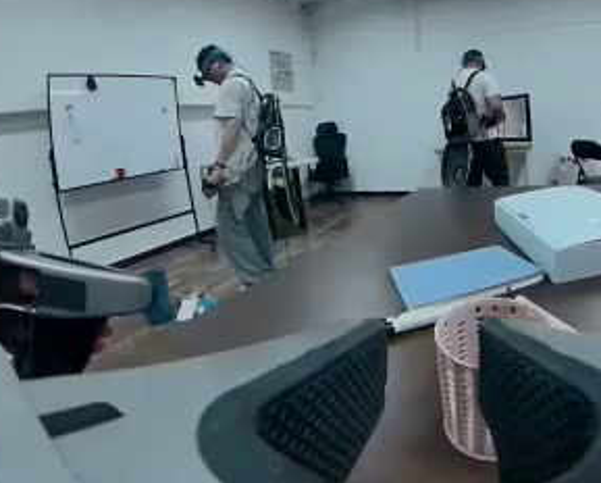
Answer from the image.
Prompt: Depth estimate for point (x=213, y=273), please. (in metres) Tell me briefly.
Response: Estimated at 2.86 m.

Prompt: From the camera's viewpoint, is point (x=431, y=34) closer in than the holder near (x=460, y=390)? Reply YES or NO.
Response: NO.

